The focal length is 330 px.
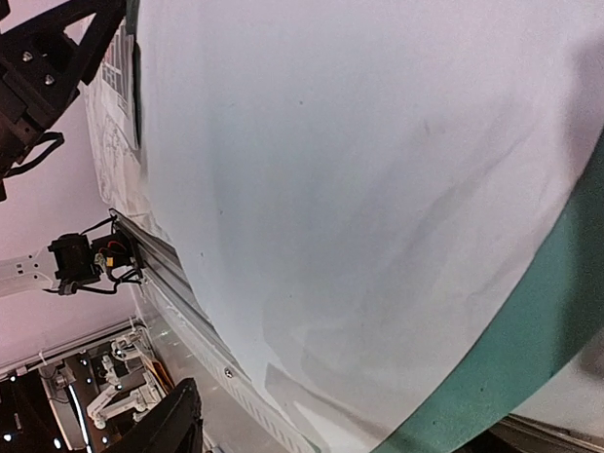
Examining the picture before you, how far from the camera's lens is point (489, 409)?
6.6 cm

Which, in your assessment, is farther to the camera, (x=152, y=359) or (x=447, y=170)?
(x=152, y=359)

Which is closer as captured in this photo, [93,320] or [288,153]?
[288,153]

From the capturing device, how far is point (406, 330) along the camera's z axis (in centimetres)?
8.4

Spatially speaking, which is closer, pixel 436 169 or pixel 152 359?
pixel 436 169

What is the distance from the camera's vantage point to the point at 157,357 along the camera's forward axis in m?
0.77

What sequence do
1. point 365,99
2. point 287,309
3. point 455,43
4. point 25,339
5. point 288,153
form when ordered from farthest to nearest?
point 25,339 > point 287,309 > point 288,153 > point 365,99 > point 455,43

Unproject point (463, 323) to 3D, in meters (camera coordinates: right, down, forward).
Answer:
(0.038, 0.023, 0.069)

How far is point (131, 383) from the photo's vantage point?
114.7 cm

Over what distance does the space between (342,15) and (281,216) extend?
6.9cm

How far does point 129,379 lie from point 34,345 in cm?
64.9

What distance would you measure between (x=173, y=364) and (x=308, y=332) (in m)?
0.53

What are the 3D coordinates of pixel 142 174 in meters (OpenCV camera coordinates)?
(-0.137, -0.044, 0.262)

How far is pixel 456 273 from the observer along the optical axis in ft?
0.22

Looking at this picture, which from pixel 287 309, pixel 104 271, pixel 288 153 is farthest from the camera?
pixel 104 271

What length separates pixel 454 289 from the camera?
69 millimetres

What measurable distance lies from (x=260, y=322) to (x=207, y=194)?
0.227ft

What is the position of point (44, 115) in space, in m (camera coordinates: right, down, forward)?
(-0.150, -0.065, 0.146)

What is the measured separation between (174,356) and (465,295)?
537 mm

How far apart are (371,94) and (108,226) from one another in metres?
0.75

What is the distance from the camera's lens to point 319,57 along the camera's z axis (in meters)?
0.08

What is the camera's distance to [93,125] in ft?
1.71

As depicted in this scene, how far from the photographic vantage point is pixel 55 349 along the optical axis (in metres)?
0.62
